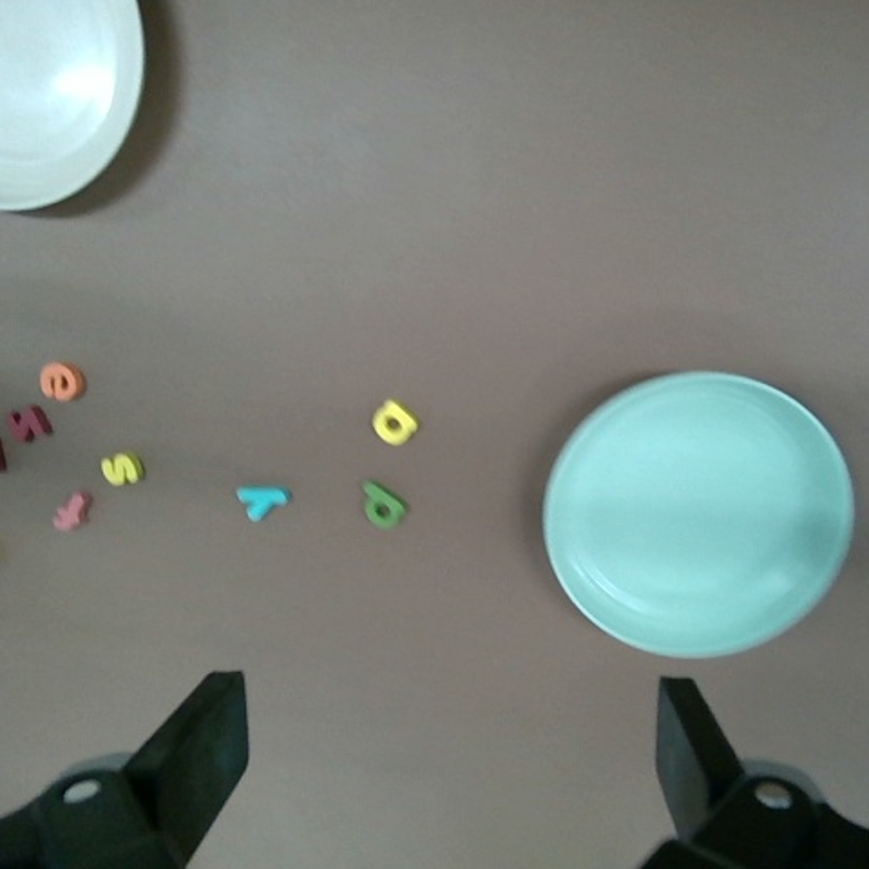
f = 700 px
### Side of the blue plate seen at (699, 502) with respect to the end effector: left or right?
Right

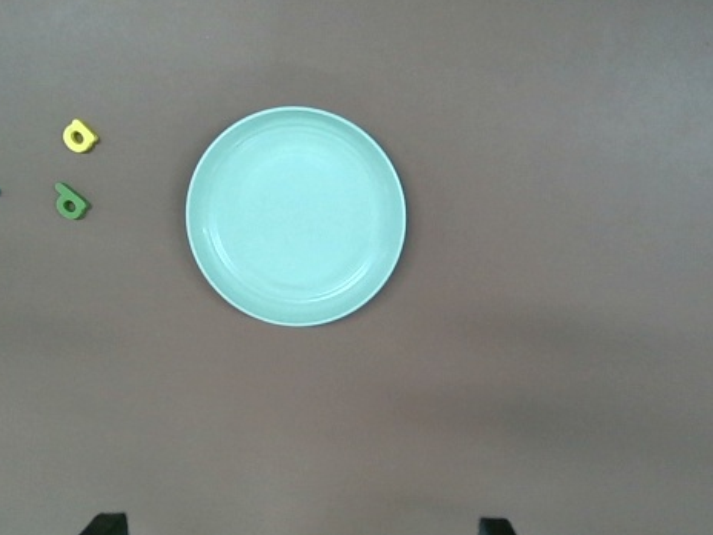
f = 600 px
### Side of the blue plate seen at (294, 197) with respect to the end effector: left or right?
Left

